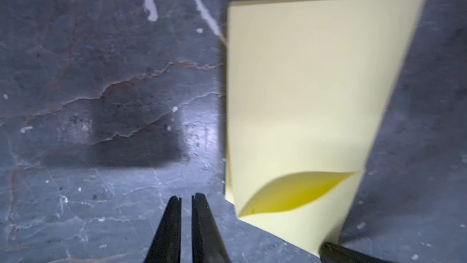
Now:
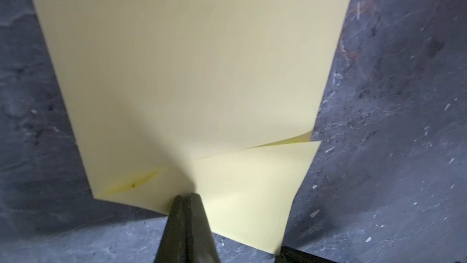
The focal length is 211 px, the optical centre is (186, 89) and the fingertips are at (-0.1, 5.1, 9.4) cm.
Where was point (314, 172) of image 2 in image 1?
[360, 190]
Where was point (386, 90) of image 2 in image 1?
[420, 127]
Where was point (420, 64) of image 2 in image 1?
[451, 106]
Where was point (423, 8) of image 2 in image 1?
[447, 67]
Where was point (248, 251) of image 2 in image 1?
[303, 252]
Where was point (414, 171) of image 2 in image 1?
[457, 194]
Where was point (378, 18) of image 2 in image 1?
[408, 77]
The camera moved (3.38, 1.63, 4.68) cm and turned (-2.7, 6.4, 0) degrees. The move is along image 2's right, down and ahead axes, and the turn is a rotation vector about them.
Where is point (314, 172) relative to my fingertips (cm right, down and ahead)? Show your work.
Match in image 1: (360, 190)
Lens distortion: small
With the camera's turn undone = (360, 190) rotated by (2.7, -6.4, 0) degrees = (321, 171)
Disparity in x = 321 - 314 = 7 px, too small to triangulate
Depth by eye ≈ 12.1 cm
Right of the camera ≈ 7.3 cm
Down from the camera ≈ 4.5 cm
From the fingertips = (right, down, depth) - fingertips = (7.3, 4.5, 12.1) - (-0.1, 5.1, 9.4) = (7.4, -0.6, 2.7) cm
If I closed now, would that point be between the fingertips? no
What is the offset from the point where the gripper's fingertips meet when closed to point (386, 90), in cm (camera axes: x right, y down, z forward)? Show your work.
Match in image 1: (420, 127)
Lens distortion: small, but non-square pixels can throw off triangulation
Depth by eye ≈ 11.3 cm
Right of the camera = (x - centre x) · depth / focal length = (386 - 186) · 11.3 / 211 = 10.7 cm
Down from the camera = (y - centre y) · depth / focal length = (90 - 89) · 11.3 / 211 = 0.1 cm
From the fingertips = (right, down, depth) - fingertips = (10.7, 0.1, 11.3) - (-0.1, 5.1, 9.4) = (10.8, -5.0, 1.9) cm
If I closed now, would that point be between the fingertips? no
